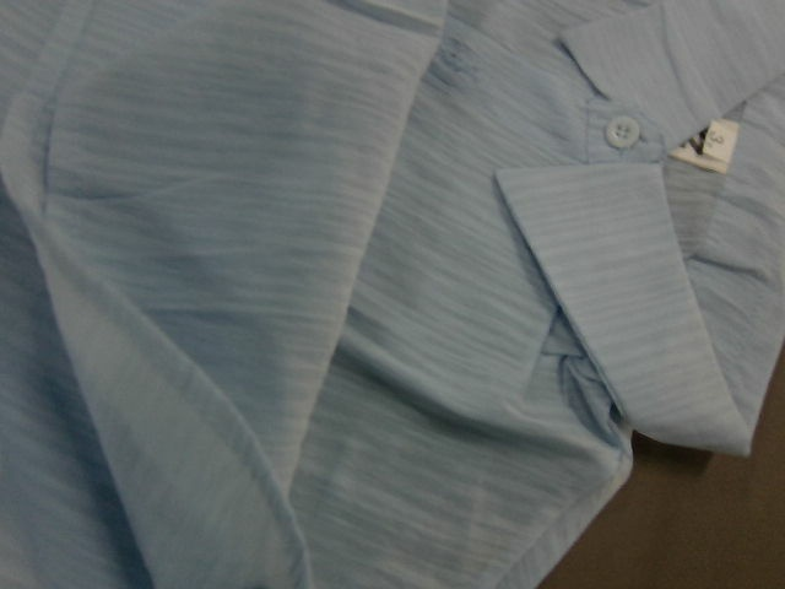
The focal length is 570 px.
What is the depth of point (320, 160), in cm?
18.0
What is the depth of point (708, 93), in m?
0.223
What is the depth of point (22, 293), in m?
0.162
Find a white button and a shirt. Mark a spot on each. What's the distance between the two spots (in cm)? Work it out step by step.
White button: at (621, 129), depth ≈ 21.3 cm
Shirt: at (369, 307), depth ≈ 18.2 cm
Difference in the image plane ≈ 11.4 cm
Depth difference = 21.3 − 18.2 = 3.1 cm
Straight-line distance = √(difference in the image plane² + depth difference²) = √(11.4² + 3.1²) = 11.8 cm
